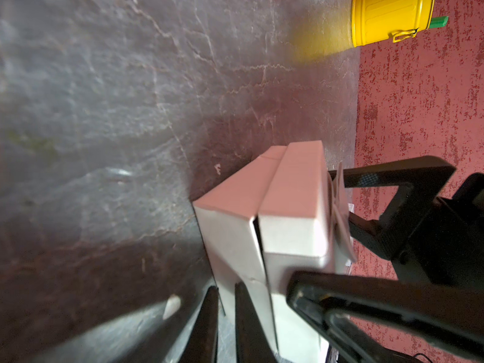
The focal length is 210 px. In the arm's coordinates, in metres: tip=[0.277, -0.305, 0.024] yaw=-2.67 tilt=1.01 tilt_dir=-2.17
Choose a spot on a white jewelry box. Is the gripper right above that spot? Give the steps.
White jewelry box: at (231, 224)
Where the gripper would land: (228, 294)
Gap right in the picture ≈ -0.011 m
Gap up in the picture ≈ 0.035 m
Picture right, in the arm's axes = (cos(yaw), sin(yaw)) = (cos(-2.67), sin(-2.67)) = (-0.891, -0.454)
Picture up, in the arm's axes = (-sin(yaw), cos(yaw)) = (0.454, -0.891)
Move = gap right × picture right + gap up × picture up = -0.011 × (-0.891, -0.454) + 0.035 × (0.454, -0.891) = (0.026, -0.026) m
Goal = tip + move = (0.277, -0.305) + (0.026, -0.026) = (0.303, -0.331) m
Length of the move = √(0.026² + (-0.026)²) = 0.037 m
Lined up (within 0.02 m)? 0.037 ≥ 0.02, so no
